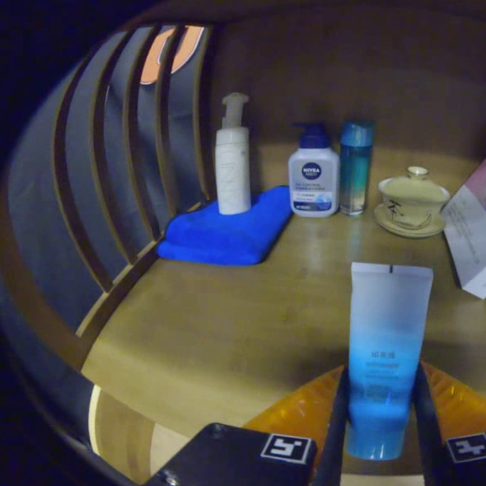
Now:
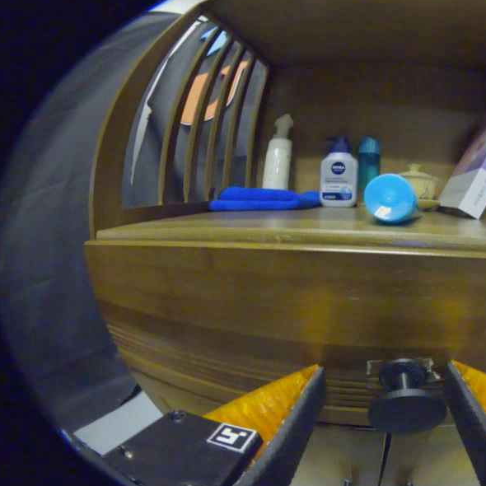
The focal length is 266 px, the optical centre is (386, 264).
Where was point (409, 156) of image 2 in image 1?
[412, 146]
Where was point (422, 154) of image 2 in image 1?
[431, 143]
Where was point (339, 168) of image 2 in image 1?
[313, 171]
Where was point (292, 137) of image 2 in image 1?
[248, 120]
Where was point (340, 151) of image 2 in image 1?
[314, 147]
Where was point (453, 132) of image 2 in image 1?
[477, 113]
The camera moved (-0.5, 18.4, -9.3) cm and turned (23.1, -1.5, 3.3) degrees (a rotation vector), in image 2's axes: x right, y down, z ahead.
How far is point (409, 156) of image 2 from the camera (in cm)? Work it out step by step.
Match in image 1: (412, 146)
Lens distortion: too large to triangulate
Depth ≈ 44.1 cm
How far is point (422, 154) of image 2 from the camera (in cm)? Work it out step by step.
Match in image 1: (431, 143)
Lens distortion: too large to triangulate
Depth ≈ 44.0 cm
